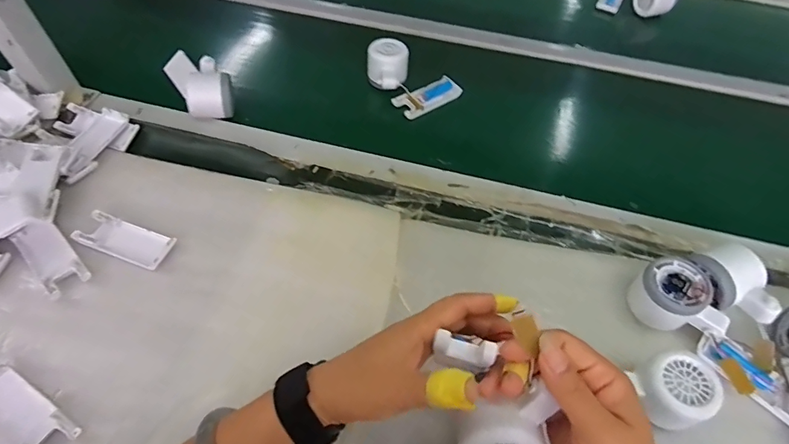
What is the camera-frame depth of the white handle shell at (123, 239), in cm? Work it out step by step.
Edges: (74, 230), (161, 262)
Physical size parallel to the image plane ≈ 9.9 cm
Size in pixels = √((161 - 74)² + (262 - 230)²) = 93 px
Focal length ≈ 440 px
Distance from the camera = focal length · physical size / size in pixels = 440 · 9.9 / 93 = 46.8 cm
